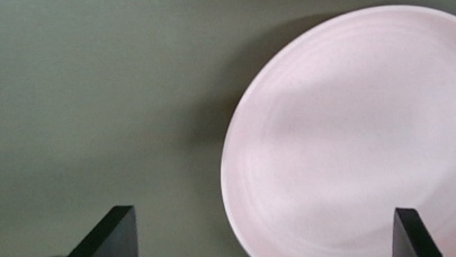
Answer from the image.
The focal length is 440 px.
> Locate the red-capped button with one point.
Red-capped button not visible.
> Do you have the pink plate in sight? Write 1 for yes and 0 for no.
1
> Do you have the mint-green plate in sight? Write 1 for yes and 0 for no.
0
